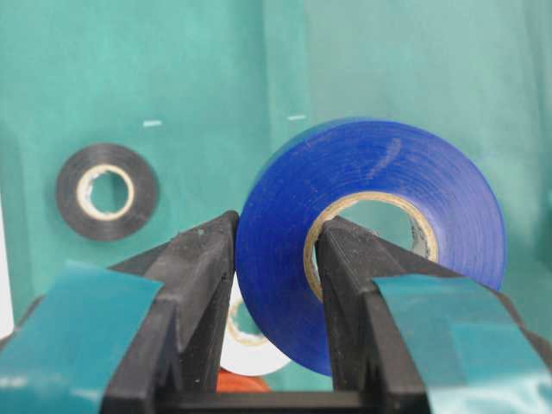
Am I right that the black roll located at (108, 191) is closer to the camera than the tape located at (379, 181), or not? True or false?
false
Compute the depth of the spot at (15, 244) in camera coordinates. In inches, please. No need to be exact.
16 inches
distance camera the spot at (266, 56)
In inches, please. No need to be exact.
16 inches
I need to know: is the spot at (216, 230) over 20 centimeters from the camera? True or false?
false
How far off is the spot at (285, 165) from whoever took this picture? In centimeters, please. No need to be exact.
14 centimeters
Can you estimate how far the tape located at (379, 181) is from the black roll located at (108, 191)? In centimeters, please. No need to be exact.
29 centimeters
